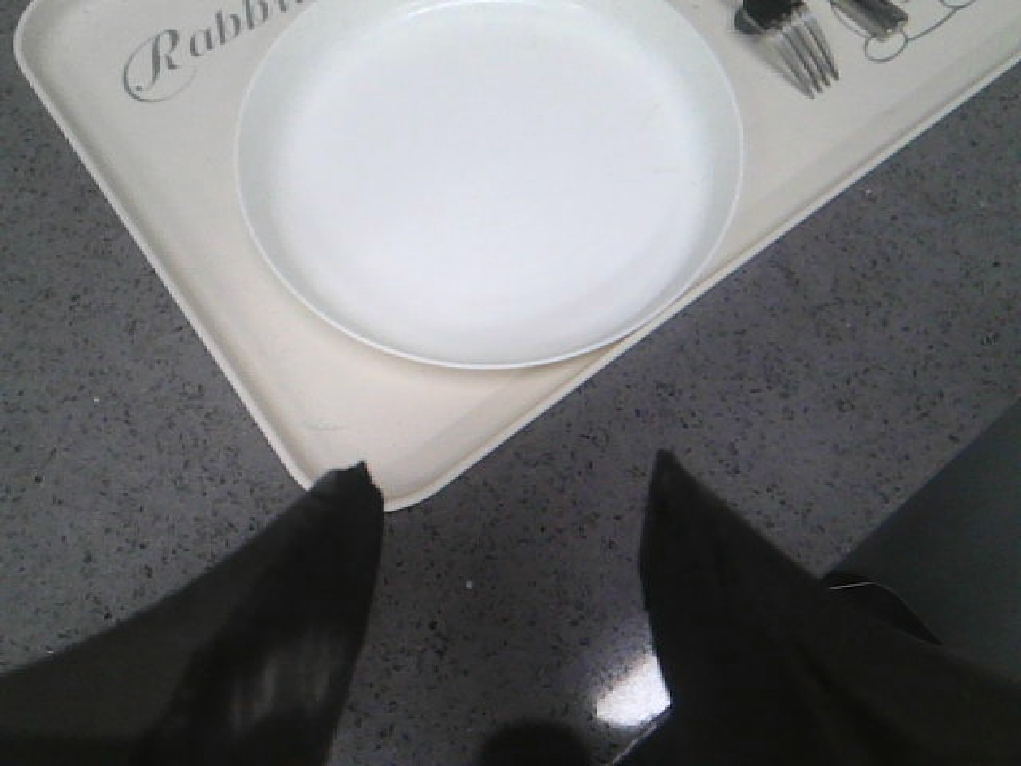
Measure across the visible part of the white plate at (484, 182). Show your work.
Physical size ≈ 18.3 cm
Opposite edges: (240, 184), (739, 184)
Size in the image = 739 - 240 = 499 px
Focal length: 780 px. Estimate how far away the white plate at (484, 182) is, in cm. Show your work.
Distance = focal length · physical size / size in the image = 780 · 18.3 / 499 = 28.6 cm
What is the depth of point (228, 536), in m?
0.257
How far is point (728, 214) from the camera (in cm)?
28.3
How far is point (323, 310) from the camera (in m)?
0.270
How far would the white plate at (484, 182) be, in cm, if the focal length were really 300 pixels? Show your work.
Distance = focal length · physical size / size in the image = 300 · 18.3 / 499 = 11.0 cm
